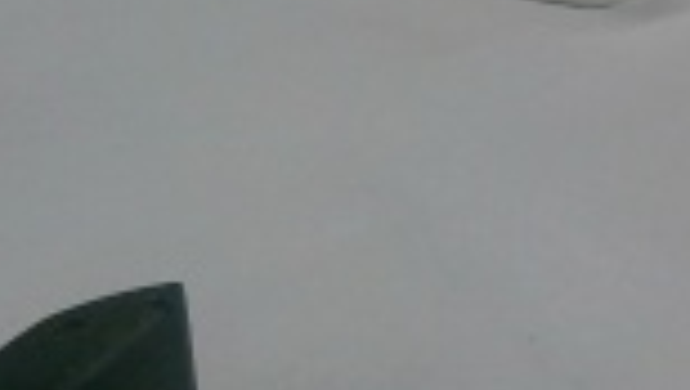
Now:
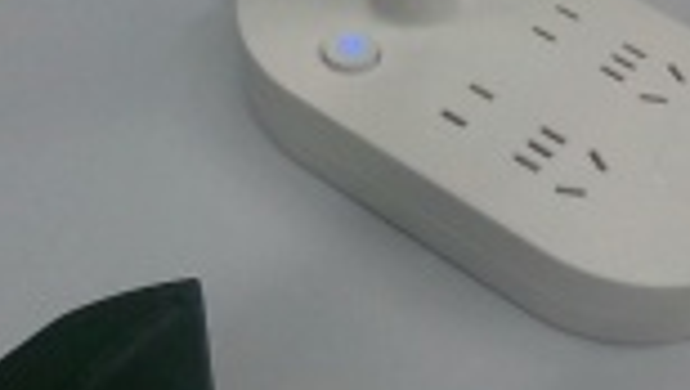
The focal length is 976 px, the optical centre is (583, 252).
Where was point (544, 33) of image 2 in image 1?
out of view
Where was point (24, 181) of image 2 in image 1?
out of view
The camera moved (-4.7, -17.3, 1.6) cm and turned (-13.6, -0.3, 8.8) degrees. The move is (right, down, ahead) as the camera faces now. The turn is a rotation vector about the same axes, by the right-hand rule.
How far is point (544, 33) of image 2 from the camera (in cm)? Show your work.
Match in image 1: out of view, so can't triangulate
Estimated depth ≈ 28.8 cm
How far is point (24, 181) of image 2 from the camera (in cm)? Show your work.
Match in image 1: out of view, so can't triangulate
Estimated depth ≈ 26.6 cm
